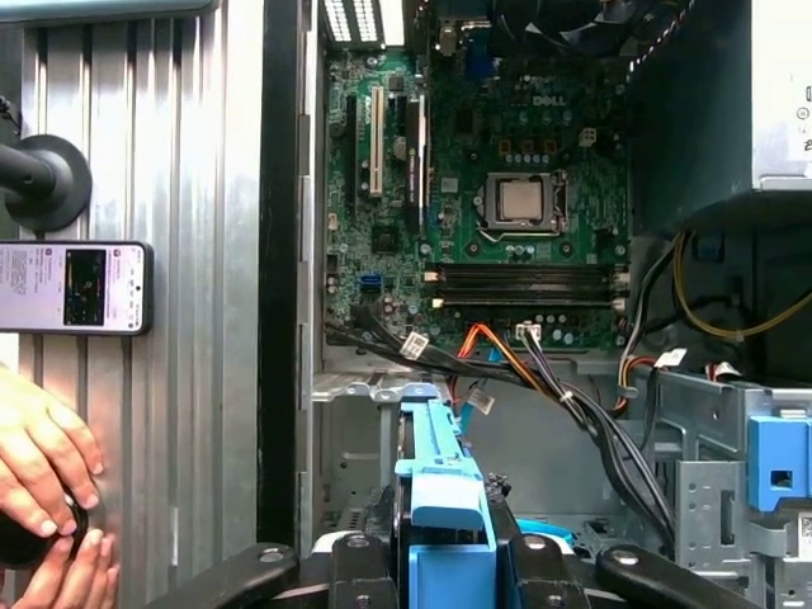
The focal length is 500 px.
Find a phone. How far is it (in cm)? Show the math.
Pixel: (80, 288)
Edges: (75, 334), (77, 241)
Size in the image = √((77 - 75)² + (334 - 241)²) = 93 px
True size ≈ 7.8 cm
Depth = focal length × true size / size in the image = 500 × 7.8 / 93 = 41.9 cm
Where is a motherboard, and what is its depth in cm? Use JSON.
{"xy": [477, 203], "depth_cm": 40.4}
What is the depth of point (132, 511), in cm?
42.6
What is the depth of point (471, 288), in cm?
39.4
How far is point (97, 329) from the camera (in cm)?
41.7
